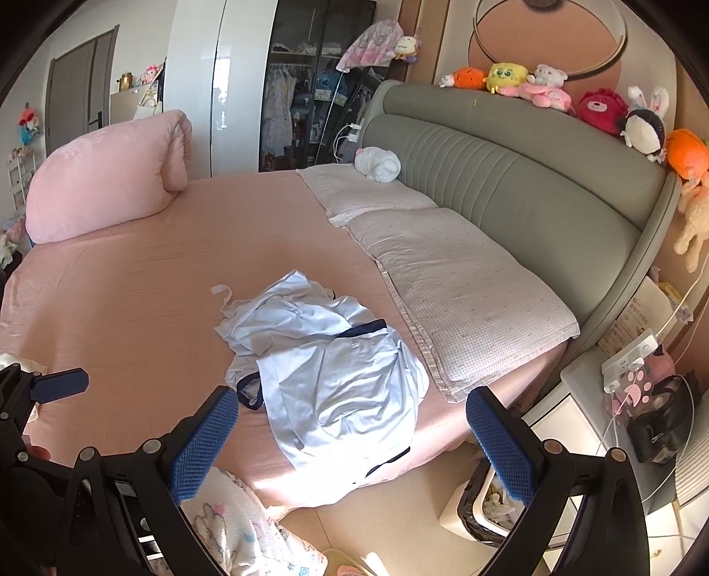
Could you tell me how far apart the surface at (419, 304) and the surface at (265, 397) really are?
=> approximately 14.7 inches
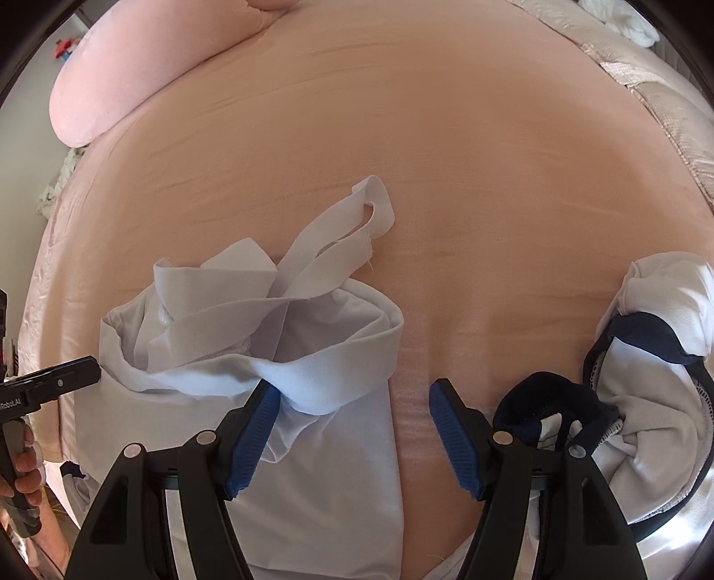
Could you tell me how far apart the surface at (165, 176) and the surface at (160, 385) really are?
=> approximately 8.6 inches
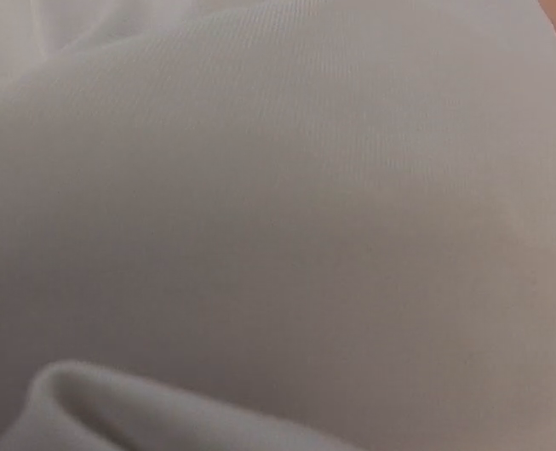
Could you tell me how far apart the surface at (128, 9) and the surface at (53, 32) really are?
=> approximately 1.6 inches
